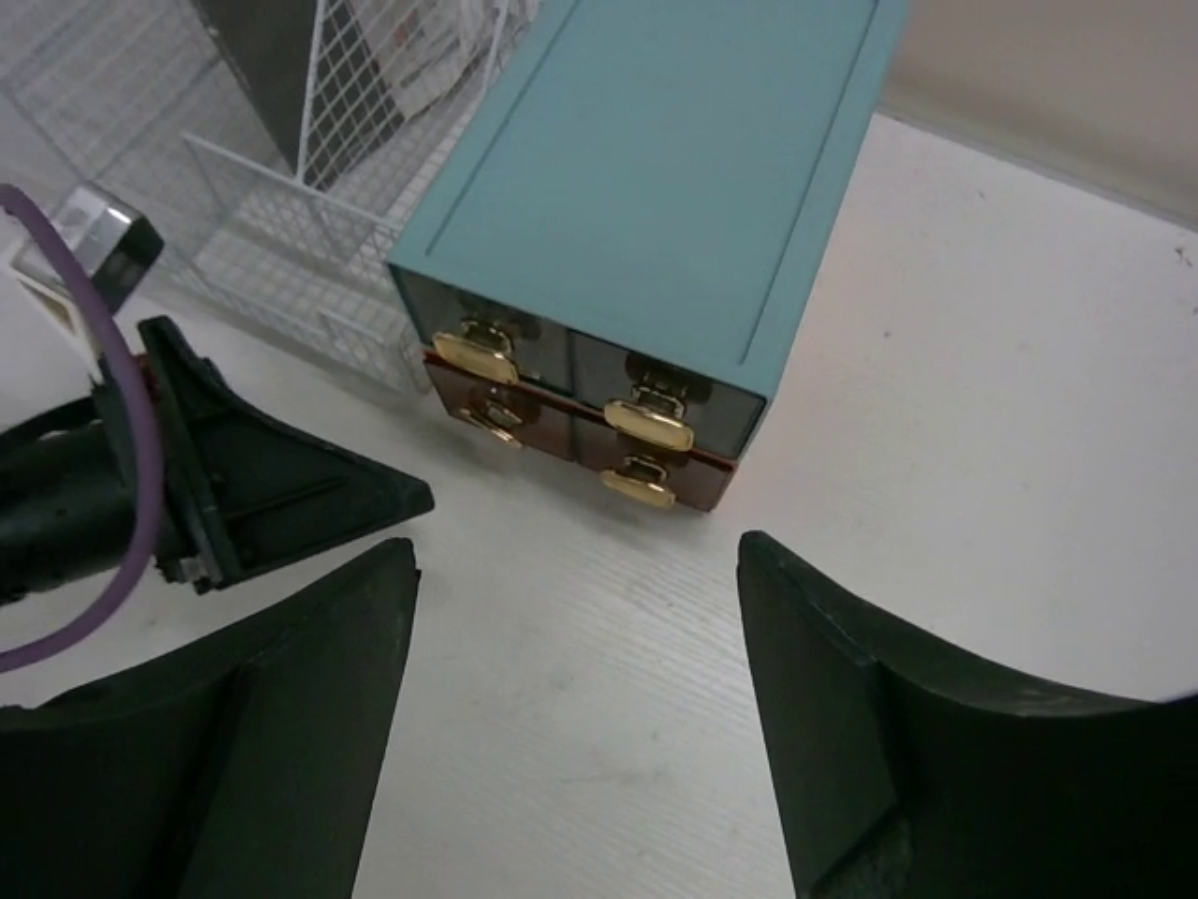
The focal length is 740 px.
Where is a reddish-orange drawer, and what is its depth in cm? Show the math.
Pixel: (517, 416)
Edges: (437, 389), (572, 434)
Apparent size = sqrt((572 - 437)^2 + (434 - 389)^2) = 142 px
Real size ≈ 7.7 cm
Distance = focal length * real size / apparent size = 740 * 7.7 / 142 = 40.1 cm
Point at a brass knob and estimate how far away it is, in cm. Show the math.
Pixel: (639, 478)
Edges: (613, 468), (674, 492)
Apparent size = sqrt((674 - 613)^2 + (492 - 468)^2) = 66 px
Real size ≈ 3.2 cm
Distance = focal length * real size / apparent size = 740 * 3.2 / 66 = 35.9 cm
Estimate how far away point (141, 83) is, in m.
0.521
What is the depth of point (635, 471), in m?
0.368
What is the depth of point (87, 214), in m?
0.271
